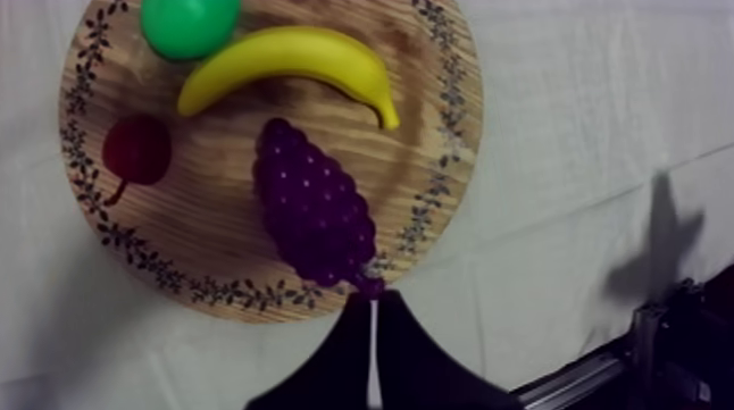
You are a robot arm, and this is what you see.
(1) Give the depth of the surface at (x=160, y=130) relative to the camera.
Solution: About 26.7 cm.
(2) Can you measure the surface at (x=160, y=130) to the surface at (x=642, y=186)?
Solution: About 44.1 cm apart.
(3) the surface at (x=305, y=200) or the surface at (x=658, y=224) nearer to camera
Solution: The surface at (x=305, y=200) is nearer the lens.
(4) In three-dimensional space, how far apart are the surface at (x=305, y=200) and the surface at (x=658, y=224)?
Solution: About 38.1 cm.
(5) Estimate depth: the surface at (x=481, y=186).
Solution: Approximately 35.2 cm.
